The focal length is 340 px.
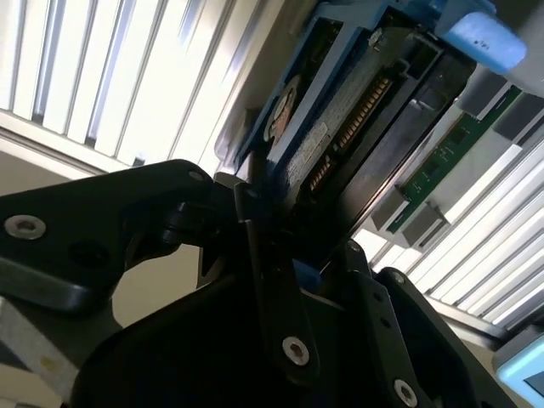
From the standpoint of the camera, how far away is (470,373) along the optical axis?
8.1cm

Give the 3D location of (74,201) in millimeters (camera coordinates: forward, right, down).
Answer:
(74, -44, -1)

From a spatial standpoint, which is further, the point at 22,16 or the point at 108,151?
the point at 108,151

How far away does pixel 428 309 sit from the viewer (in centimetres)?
10.1

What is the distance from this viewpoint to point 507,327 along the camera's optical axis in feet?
1.28

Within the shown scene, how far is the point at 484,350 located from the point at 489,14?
0.45 m

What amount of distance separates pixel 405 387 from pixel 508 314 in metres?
0.41

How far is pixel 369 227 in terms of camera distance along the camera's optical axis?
1.001 feet

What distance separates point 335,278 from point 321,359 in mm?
37

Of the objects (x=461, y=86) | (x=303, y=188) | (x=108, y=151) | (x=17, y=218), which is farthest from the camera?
(x=108, y=151)

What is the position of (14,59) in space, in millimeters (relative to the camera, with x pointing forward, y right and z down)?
(236, -183, -105)

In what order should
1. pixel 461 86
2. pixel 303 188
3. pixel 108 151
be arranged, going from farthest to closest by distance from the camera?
pixel 108 151
pixel 303 188
pixel 461 86

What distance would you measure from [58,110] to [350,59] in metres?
0.24

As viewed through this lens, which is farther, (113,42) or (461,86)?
(113,42)

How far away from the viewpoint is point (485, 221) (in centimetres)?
31.1

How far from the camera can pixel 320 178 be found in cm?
10.8

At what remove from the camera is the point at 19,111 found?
255mm

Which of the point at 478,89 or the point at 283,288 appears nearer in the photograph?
the point at 283,288

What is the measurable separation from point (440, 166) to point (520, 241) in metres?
0.15

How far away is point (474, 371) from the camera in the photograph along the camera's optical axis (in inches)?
3.26

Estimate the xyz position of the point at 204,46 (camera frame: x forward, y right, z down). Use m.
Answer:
(0.232, -0.048, -0.112)

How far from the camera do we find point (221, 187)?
11.2cm

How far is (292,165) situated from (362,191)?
3.2 centimetres
